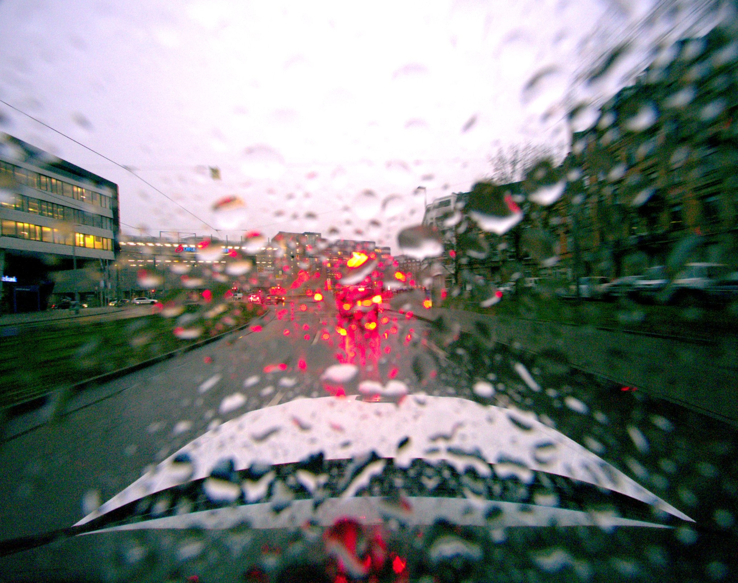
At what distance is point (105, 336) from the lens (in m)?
10.7

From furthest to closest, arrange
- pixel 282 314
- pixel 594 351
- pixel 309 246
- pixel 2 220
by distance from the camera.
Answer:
pixel 282 314 → pixel 2 220 → pixel 309 246 → pixel 594 351

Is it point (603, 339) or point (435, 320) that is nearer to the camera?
point (603, 339)

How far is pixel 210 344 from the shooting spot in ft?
27.9

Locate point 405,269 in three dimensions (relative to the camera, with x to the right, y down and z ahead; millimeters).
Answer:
(3150, -2028, 28163)

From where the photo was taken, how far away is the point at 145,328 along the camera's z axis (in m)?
12.8

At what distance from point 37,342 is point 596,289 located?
1015 inches

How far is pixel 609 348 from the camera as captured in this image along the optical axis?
5762 millimetres

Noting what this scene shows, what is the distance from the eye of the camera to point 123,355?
6.36 m

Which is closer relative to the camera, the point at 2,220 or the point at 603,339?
the point at 603,339

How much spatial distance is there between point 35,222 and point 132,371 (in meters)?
54.2

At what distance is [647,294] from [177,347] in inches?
657

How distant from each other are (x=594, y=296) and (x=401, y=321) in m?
12.3

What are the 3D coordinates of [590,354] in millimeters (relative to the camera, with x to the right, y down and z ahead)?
(4304, 1264, 5498)

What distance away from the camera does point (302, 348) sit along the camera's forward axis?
753 cm

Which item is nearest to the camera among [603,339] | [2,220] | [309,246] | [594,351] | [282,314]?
[594,351]

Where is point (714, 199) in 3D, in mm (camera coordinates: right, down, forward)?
(25312, -6591, 20545)

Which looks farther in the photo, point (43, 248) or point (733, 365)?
point (43, 248)

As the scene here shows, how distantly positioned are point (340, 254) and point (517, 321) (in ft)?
129

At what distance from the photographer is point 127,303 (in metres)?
55.8

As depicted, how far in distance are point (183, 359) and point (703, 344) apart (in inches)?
430

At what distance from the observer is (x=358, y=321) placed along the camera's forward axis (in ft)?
43.8

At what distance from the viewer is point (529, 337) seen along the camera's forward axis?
24.9 feet
